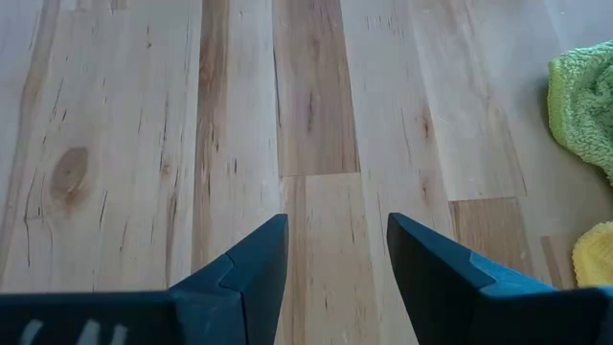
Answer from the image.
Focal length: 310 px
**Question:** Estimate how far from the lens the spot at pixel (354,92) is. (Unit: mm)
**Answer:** 181 millimeters

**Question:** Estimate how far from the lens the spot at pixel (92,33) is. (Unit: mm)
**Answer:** 189 millimeters

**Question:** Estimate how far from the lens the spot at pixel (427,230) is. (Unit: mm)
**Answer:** 89 millimeters

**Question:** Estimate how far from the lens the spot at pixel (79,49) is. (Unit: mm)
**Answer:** 185 millimeters

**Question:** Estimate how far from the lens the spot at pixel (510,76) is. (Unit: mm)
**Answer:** 187 millimeters

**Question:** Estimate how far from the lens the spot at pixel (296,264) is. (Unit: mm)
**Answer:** 152 millimeters

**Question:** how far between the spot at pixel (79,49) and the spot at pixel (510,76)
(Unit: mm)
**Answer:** 262 millimeters

